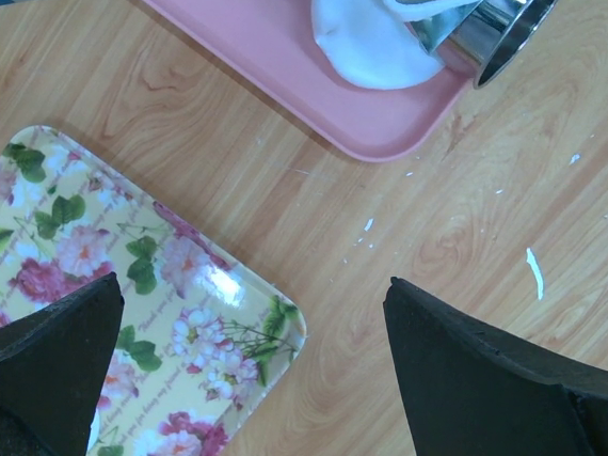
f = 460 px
> Please indicate whether the floral tray at (61, 224) is to the left or right of the robot's gripper in the image.
left
> As the image shows it, is the pink tray at (240, 11) left or right of the floral tray at (61, 224)?
right
> To be placed on the floral tray at (61, 224), does the pink tray at (240, 11) have to go down or up in the frame?
down
> If we drive the gripper forward 8.5 cm, do the fingertips go past the point where they'd be even with the pink tray at (240, 11)?
no
